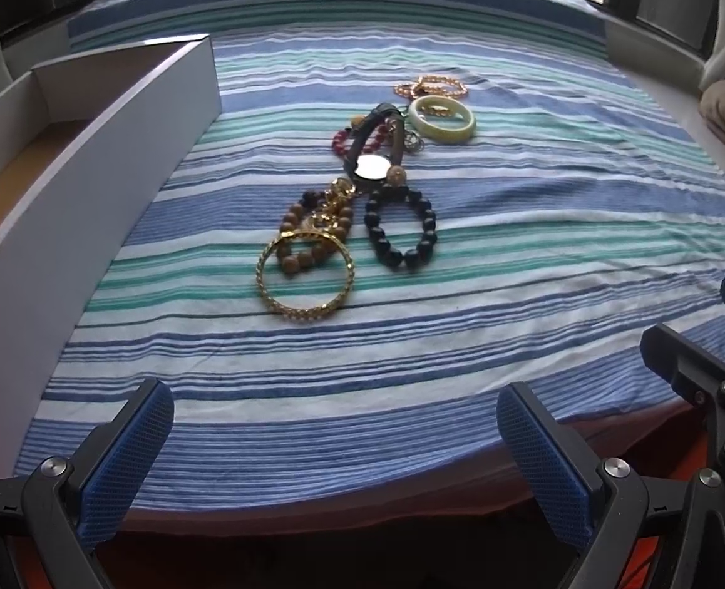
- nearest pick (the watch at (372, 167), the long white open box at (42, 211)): The long white open box
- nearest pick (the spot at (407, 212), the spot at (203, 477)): The spot at (203, 477)
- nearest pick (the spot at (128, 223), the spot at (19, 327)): The spot at (19, 327)
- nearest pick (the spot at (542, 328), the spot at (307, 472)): The spot at (307, 472)
